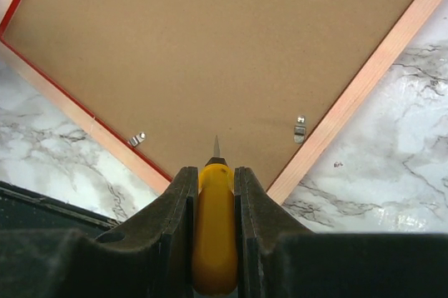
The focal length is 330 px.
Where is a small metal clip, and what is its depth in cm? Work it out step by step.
Position in the image: (300, 129)
Edges: (300, 116), (300, 143)
Size in the image = 143 − 116 = 27 px
Physical size ≈ 2.3 cm
Distance = focal length × physical size / size in the image = 330 × 2.3 / 27 = 28.1 cm
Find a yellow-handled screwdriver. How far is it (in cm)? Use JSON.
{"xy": [215, 255], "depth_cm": 9.9}
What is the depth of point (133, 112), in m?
0.308
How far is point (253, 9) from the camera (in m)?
0.271
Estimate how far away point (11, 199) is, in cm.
35.3
